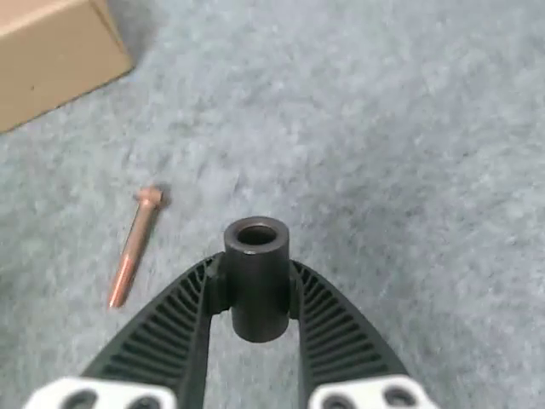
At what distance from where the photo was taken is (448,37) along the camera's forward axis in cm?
28.6

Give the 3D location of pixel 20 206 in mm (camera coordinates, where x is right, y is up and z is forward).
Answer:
(-181, -1, 268)

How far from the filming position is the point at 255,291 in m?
0.11

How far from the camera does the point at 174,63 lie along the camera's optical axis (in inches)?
12.00

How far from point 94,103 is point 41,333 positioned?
169 millimetres

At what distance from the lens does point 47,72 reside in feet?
0.89

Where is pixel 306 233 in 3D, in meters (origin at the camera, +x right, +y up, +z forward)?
(0.016, -0.018, 0.238)

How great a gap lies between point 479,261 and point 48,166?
11.56 inches

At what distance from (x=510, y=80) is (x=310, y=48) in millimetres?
143

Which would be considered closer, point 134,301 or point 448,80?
point 134,301

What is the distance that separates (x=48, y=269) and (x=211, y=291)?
188 mm

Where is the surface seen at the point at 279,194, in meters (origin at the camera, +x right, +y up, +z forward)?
(-0.001, 0.007, 0.250)

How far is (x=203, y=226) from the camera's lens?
0.25m

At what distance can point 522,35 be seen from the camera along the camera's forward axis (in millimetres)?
280

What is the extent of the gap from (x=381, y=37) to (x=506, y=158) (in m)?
0.13

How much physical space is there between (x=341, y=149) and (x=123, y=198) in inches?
5.96

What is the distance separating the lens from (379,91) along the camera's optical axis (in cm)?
27.4

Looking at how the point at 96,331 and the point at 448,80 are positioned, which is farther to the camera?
the point at 448,80

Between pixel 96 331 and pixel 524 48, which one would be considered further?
pixel 524 48

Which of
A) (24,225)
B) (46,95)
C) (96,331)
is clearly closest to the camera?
(96,331)

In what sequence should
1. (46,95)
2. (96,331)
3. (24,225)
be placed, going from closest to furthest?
1. (96,331)
2. (24,225)
3. (46,95)

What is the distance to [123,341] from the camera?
0.08 metres

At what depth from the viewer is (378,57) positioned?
0.29m
